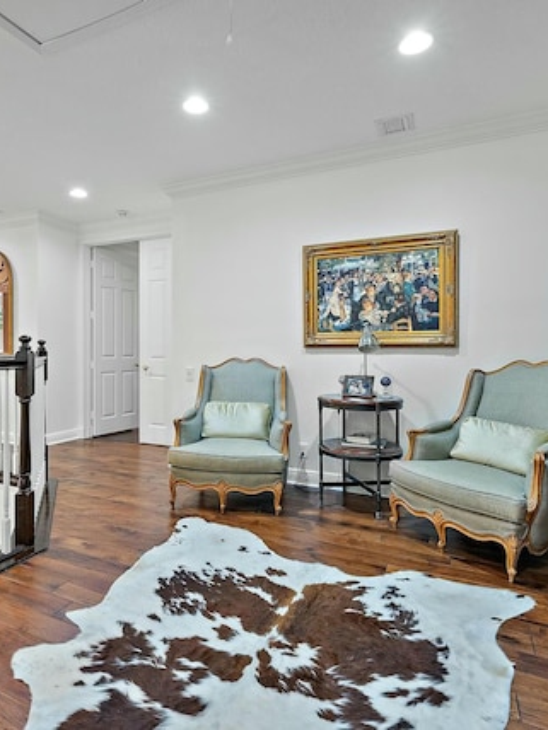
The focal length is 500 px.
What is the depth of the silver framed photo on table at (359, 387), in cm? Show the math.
Edge pixels: (340, 384), (374, 384)
Real span ≈ 24.1 cm
Span in pixels = 374 - 340 = 34 px
Depth = focal length · real span / span in pixels = 500 · 24.1 / 34 = 354.4 cm
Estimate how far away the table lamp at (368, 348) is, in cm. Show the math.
Edge pixels: (366, 322), (364, 375)
Real span ≈ 37.4 cm
Span in pixels = √((366 - 364)² + (375 - 322)²) = 53 px
Depth = focal length · real span / span in pixels = 500 · 37.4 / 53 = 352.8 cm
